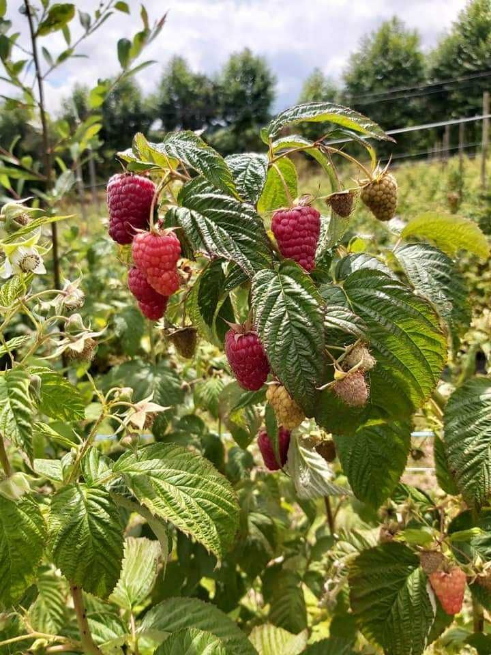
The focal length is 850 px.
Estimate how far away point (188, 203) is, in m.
0.318
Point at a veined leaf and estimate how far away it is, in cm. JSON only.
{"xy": [291, 329], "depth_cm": 29.8}
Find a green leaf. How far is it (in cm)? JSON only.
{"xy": [391, 348], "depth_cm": 32.3}
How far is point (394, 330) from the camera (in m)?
0.322
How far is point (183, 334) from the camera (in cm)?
37.3
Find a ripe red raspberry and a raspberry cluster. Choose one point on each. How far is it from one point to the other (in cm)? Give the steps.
Ripe red raspberry: pixel (128, 205), depth ≈ 33.2 cm
Raspberry cluster: pixel (144, 243), depth ≈ 31.1 cm
Gap across the image ≈ 1.9 cm
Depth gap = 33.2 − 31.1 = 2.1 cm
Straight-line distance = √(gap across the image² + depth gap²) = √(1.9² + 2.1²) = 2.8 cm
